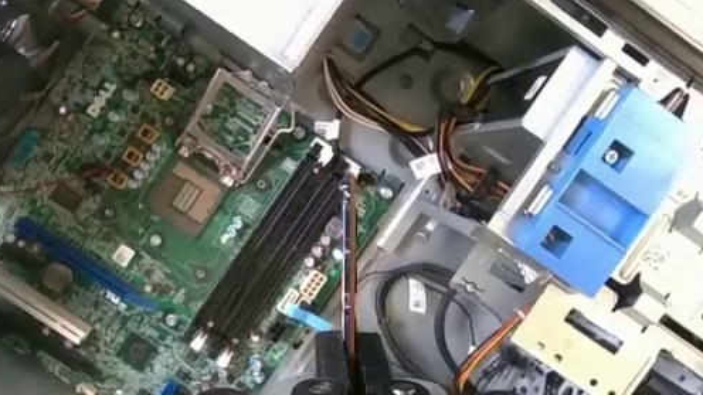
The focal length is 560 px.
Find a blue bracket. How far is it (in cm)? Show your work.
Location: (618, 166)
Edge pixels: (547, 267), (662, 107)
Size in the image = √((662 − 547)² + (267 − 107)²) = 197 px
Physical size ≈ 8.0 cm
Depth = focal length × physical size ÷ size in the image = 560 × 8.0 ÷ 197 = 22.7 cm
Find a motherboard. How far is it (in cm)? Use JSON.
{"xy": [149, 251], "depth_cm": 38.3}
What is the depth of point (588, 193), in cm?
23.7
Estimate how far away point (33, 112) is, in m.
0.32
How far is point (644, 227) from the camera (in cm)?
23.6
